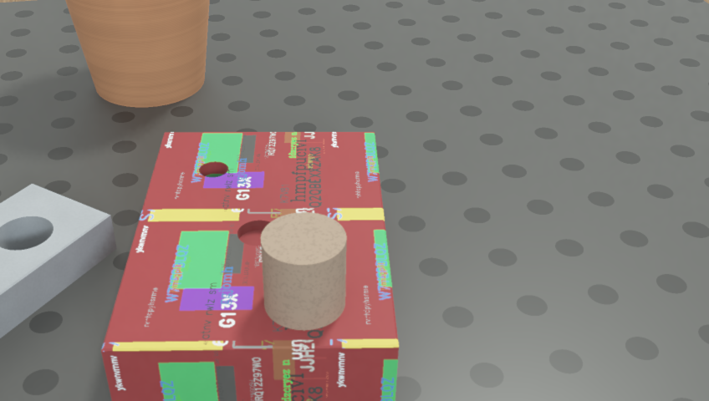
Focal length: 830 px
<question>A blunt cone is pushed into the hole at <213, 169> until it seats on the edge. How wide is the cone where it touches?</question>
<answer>1.1 centimetres</answer>
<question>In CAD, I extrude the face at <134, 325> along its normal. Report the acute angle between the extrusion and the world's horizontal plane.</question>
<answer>90°</answer>
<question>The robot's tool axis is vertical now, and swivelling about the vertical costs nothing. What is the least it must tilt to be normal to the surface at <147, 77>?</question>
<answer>82°</answer>
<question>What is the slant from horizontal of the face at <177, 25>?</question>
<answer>82°</answer>
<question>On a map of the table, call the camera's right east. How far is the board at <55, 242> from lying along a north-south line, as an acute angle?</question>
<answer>29°</answer>
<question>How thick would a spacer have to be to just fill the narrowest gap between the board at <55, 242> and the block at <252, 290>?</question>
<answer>1.5 centimetres</answer>
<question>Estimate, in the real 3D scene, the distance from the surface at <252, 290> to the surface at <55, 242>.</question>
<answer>8.1 centimetres</answer>
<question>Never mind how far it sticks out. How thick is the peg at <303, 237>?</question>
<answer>2.4 centimetres</answer>
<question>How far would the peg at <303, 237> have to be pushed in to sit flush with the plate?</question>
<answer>2.4 centimetres</answer>
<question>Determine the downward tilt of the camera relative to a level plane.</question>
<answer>35°</answer>
